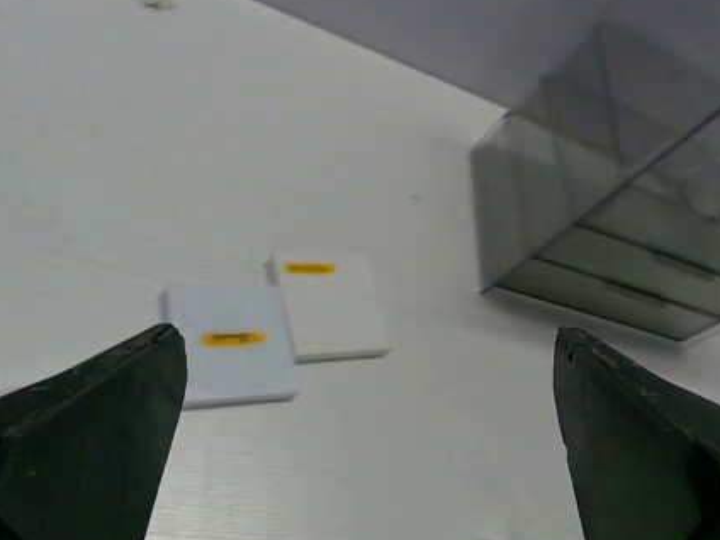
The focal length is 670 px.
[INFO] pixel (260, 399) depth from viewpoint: 41.1 centimeters
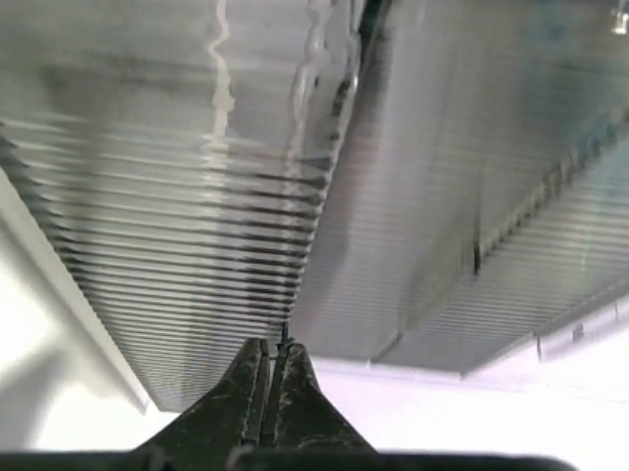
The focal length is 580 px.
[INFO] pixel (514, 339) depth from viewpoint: 23.8 centimeters
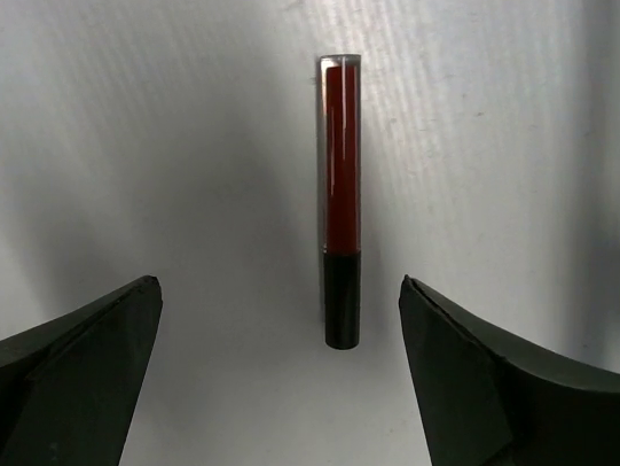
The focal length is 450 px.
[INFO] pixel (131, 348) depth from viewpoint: 12.2 centimeters
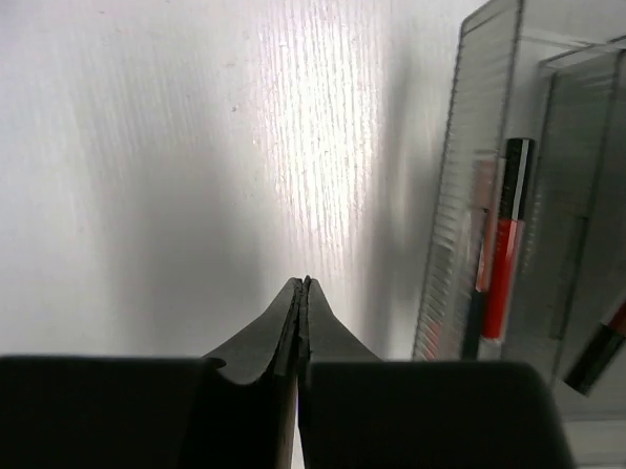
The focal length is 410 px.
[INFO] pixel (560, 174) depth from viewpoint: 25.8 centimeters
